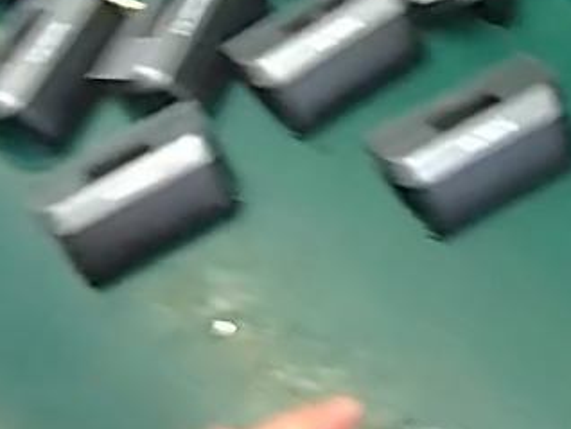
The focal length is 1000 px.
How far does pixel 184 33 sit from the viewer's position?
0.424 meters

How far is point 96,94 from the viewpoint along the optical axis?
441 mm

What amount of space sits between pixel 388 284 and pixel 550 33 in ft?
0.428

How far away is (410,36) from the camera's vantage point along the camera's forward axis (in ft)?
1.378

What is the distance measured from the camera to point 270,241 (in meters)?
0.407

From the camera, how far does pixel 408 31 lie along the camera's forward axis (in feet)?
1.377

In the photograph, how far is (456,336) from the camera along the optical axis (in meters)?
0.370

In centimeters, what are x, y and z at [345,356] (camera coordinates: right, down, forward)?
(2.2, 5.3, 37.3)

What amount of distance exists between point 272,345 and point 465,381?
7.5 centimetres

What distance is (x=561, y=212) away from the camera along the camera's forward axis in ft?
1.257

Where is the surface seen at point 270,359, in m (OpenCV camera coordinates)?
(-0.006, 0.055, 0.379)

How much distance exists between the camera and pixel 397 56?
1.377 feet

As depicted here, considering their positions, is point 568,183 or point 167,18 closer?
point 568,183

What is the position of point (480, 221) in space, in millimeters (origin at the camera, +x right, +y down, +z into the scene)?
(76, 3, 386)

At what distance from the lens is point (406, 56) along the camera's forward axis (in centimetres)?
42.2

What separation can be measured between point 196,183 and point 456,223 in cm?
10.2

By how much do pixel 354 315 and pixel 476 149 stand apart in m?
0.078

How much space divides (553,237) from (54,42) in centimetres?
21.9

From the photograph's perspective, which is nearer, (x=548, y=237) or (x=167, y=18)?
(x=548, y=237)

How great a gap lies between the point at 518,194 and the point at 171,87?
147 millimetres
